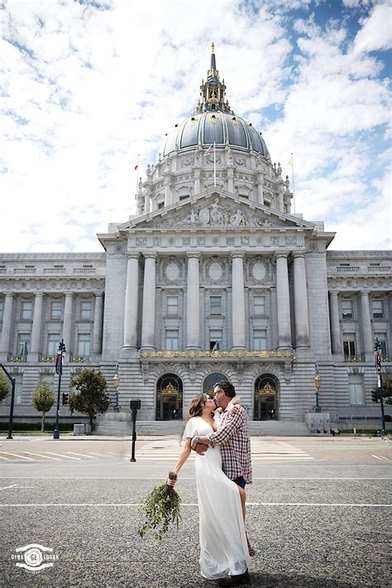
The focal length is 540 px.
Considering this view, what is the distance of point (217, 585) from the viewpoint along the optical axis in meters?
6.39

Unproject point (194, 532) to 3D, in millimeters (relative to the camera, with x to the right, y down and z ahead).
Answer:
(-20, 3907, 8906)

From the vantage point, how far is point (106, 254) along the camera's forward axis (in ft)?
212

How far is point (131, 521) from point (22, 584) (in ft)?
11.2

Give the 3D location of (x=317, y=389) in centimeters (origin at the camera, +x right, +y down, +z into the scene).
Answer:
(1153, 909, 5159)

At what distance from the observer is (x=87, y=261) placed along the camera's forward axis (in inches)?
2660

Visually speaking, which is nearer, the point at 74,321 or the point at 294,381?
the point at 294,381

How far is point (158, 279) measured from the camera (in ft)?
198

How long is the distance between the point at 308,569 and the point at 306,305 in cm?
5185

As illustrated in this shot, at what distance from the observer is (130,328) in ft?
187

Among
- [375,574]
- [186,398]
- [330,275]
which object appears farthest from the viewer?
[330,275]

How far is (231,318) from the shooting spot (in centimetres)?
5847

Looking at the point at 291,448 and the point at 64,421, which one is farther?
the point at 64,421

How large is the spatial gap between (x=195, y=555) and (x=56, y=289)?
6075 cm

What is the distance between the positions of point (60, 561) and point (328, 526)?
456 centimetres

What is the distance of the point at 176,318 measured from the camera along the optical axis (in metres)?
59.5

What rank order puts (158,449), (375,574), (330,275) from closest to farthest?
(375,574) → (158,449) → (330,275)

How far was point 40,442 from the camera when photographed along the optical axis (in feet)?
114

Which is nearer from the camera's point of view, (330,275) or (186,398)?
(186,398)

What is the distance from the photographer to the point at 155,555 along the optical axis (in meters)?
7.52

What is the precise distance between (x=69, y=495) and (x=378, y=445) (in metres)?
24.8

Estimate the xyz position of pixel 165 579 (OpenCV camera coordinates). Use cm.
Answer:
(-36, 343, 653)

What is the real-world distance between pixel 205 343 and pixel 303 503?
155ft
